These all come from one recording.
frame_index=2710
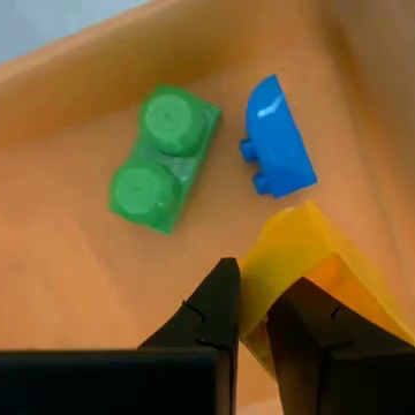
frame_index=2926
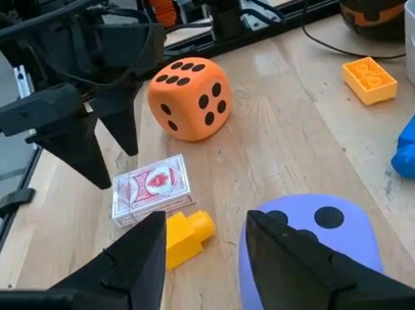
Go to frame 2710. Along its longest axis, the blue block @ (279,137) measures 45 mm.
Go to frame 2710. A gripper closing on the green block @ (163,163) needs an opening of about 32 mm.
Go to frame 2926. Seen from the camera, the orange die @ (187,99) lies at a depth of 383 mm.
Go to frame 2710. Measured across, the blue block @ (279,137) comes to 26 mm.
